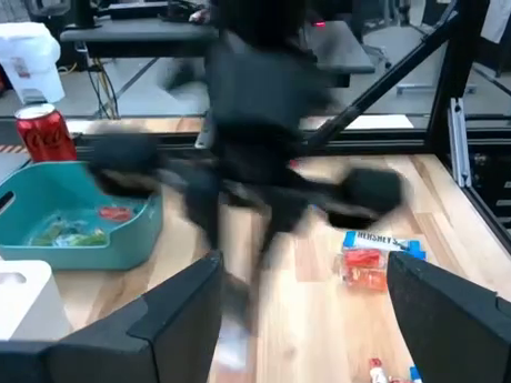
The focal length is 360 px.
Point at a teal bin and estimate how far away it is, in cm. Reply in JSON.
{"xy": [51, 190], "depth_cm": 51.4}
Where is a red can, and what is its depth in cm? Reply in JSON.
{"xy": [41, 127], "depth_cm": 53.6}
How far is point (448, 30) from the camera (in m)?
0.539
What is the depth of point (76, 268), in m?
0.432
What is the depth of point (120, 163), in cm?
19.1
